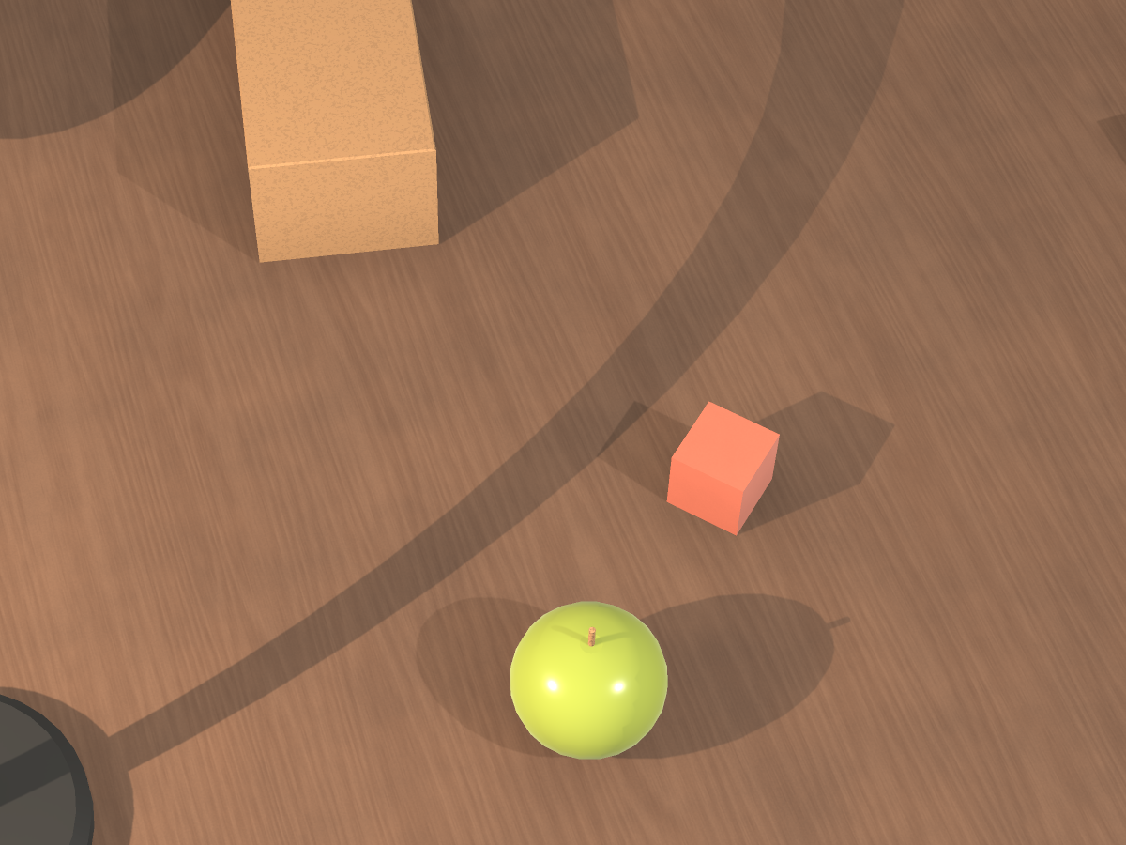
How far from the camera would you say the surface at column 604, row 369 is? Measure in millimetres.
Roughly 1036 mm.
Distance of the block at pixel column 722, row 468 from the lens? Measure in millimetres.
Roughly 968 mm.
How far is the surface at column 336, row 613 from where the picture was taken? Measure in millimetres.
Roughly 962 mm.
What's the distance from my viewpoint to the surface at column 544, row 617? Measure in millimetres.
Roughly 912 mm.
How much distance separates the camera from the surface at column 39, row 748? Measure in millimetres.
Roughly 904 mm.
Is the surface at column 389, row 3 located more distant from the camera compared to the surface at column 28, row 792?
Yes.
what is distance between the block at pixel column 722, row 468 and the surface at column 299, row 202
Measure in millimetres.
Roughly 221 mm.
